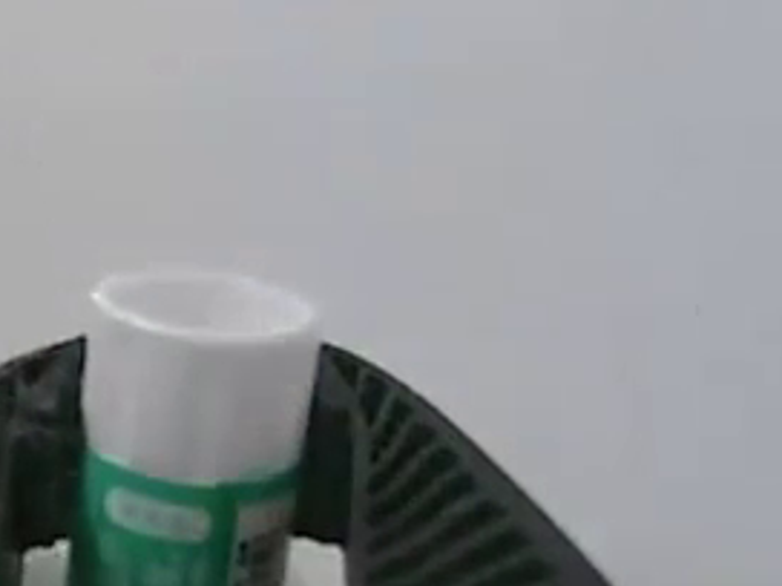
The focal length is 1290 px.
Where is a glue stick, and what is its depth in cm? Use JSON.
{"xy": [176, 555], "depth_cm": 11.2}
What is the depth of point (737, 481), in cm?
38.8
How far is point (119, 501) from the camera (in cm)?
11.2
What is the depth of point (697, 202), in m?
0.399
